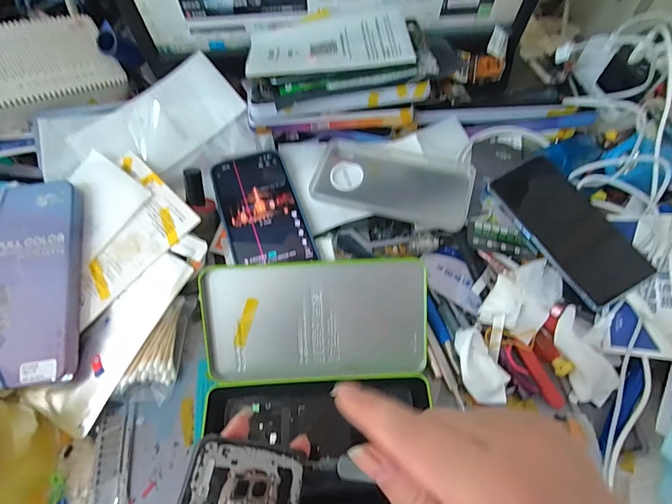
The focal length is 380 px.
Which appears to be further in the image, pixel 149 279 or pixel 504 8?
pixel 504 8

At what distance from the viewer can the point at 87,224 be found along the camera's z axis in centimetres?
38.4

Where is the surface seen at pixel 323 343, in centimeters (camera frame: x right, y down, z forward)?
(-1.0, 8.2, 33.5)

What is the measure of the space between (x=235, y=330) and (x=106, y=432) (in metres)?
0.139

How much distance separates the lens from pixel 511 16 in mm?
440

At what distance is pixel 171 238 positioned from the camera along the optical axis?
1.215ft

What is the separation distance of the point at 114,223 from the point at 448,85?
15.64 inches

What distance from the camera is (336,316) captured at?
13.11 inches

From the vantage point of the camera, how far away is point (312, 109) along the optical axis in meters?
0.398

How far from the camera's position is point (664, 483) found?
0.293 m

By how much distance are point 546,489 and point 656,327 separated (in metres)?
0.284

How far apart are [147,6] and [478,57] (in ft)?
1.212

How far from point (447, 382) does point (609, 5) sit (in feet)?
1.823

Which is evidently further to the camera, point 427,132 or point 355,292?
point 427,132

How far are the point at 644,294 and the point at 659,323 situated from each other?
28mm

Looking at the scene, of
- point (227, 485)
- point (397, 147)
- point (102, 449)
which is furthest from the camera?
point (397, 147)

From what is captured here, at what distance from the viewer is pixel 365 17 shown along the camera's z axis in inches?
16.34

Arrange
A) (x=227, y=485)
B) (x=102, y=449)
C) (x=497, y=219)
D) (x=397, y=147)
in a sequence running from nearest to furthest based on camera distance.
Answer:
(x=227, y=485), (x=102, y=449), (x=497, y=219), (x=397, y=147)

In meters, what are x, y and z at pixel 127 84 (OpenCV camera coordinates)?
(-0.245, -0.197, 0.464)

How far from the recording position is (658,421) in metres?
0.305

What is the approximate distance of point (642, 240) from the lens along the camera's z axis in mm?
356

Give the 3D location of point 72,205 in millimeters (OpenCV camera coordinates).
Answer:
(-254, -44, 378)

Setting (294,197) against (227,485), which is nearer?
(227,485)
